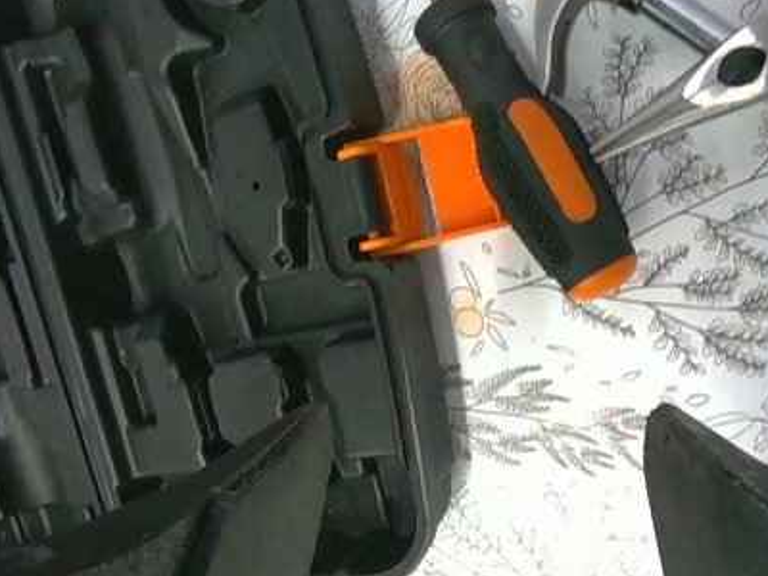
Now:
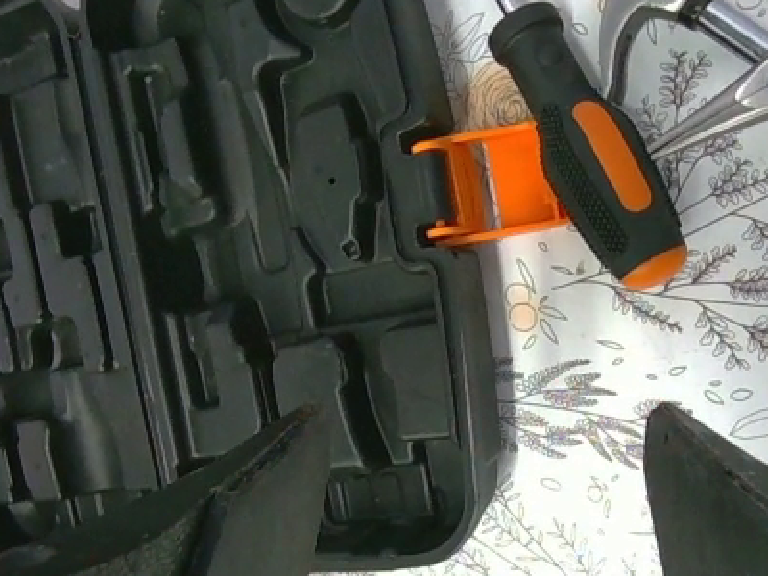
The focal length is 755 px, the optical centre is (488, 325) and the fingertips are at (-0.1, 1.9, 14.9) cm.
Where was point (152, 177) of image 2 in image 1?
[62, 182]
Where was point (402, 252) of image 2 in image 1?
[334, 268]
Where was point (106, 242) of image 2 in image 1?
[19, 254]
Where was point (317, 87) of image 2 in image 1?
[234, 81]
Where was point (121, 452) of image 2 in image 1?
[61, 469]
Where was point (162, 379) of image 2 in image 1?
[93, 396]
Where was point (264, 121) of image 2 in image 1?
[178, 120]
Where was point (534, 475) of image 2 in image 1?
[489, 482]
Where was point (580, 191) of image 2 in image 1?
[520, 200]
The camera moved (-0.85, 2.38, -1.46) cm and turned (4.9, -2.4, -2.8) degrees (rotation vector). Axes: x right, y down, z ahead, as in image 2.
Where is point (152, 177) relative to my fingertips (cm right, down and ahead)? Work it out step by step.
Match in image 1: (62, 182)
Lens distortion: small
Corrected for the turn = (62, 182) rotated by (-4.9, 2.4, 2.8) degrees = (114, 231)
Shift in y = 231 - 177 = 54 px
Pixels from centre = 231 - 325 = -94 px
Depth = (focal length * move down - pixels from centre * move ahead) / shift = (755 * 2.38 - (-94) * (-1.46)) / 54 = (1796.9 - 137.24) / 54 = 1659.66 / 54 = 30.7 cm
Right of the camera ~ -13.8 cm
Down from the camera ~ -6.1 cm
From the fingertips = (right, down, depth) - fingertips = (-13.8, -6.1, 30.7) - (-0.1, 1.9, 14.9) = (-13.7, -8.0, 15.8) cm
Would closing now pinch that exact spot? no
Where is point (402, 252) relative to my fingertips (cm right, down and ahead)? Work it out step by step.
Match in image 1: (334, 268)
Lens distortion: small
Corrected for the turn = (334, 268) rotated by (-4.9, 2.4, 2.8) degrees = (368, 326)
Shift in y = 326 - 252 = 74 px
Pixels from centre = 326 - 325 = 1 px
Depth = (focal length * move down - pixels from centre * move ahead) / shift = (755 * 2.38 - 1 * (-1.46)) / 74 = (1796.9 - (-1.46)) / 74 = 1798.36 / 74 = 24.3 cm
Right of the camera = (x - centre x) * depth / focal length = (402 - 488) * 24.3 / 755 = -2.8 cm
Down from the camera = (y - centre y) * depth / focal length = (252 - 325) * 24.3 / 755 = -2.3 cm
From the fingertips = (right, down, depth) - fingertips = (-2.8, -2.3, 24.3) - (-0.1, 1.9, 14.9) = (-2.7, -4.2, 9.4) cm
Would closing now pinch that exact spot? no
